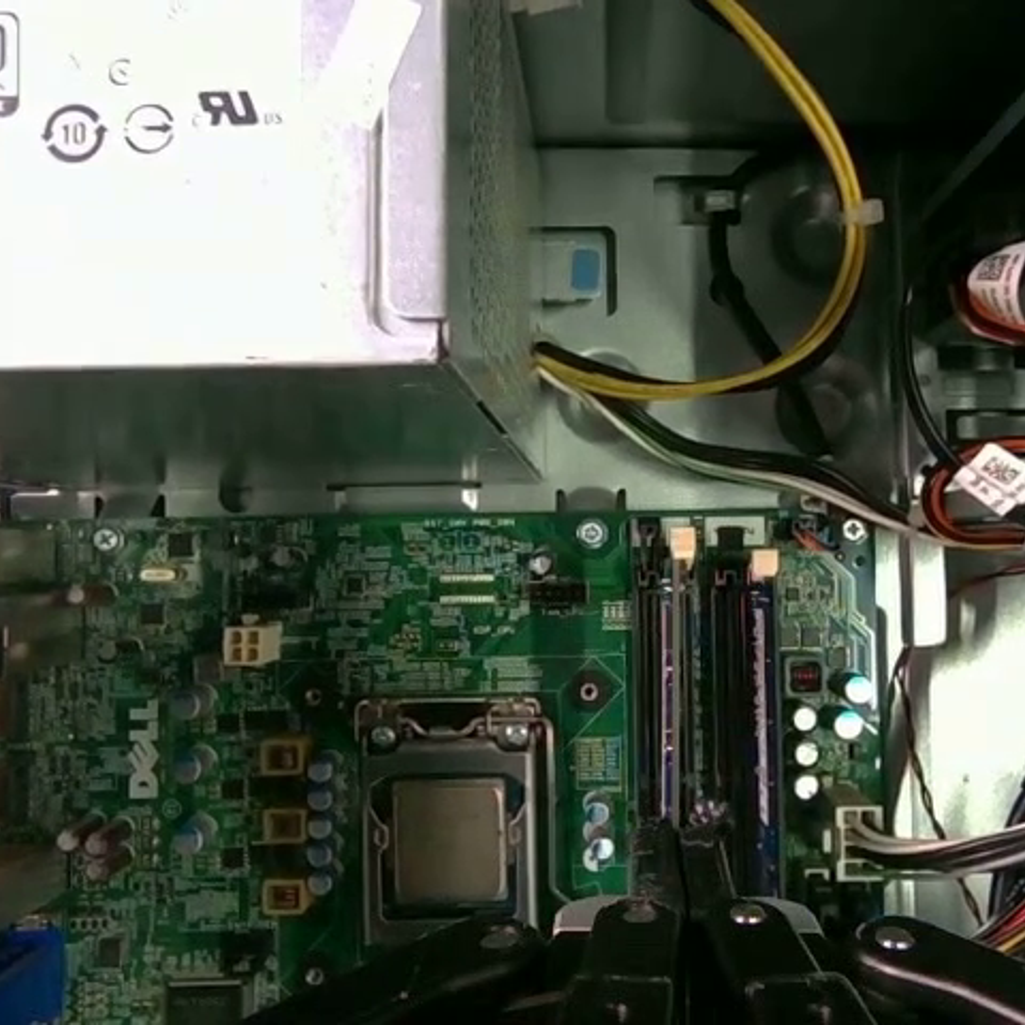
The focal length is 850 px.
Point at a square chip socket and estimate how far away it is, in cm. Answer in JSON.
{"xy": [460, 789], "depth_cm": 22.5}
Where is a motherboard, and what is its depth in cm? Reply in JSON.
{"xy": [332, 737], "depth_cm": 23.0}
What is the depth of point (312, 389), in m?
0.106
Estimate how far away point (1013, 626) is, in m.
0.253
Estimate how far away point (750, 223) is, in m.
0.251
